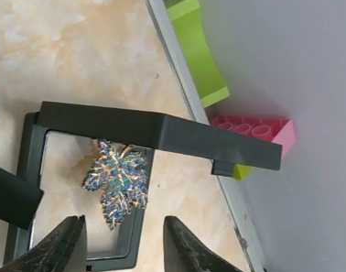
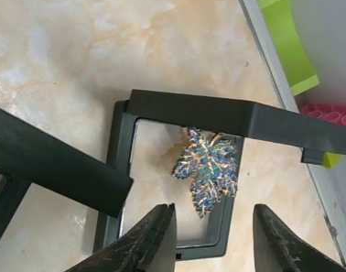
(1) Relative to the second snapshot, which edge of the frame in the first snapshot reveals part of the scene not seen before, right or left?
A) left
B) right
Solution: B
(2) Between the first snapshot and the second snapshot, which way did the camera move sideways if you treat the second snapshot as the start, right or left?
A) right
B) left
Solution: A
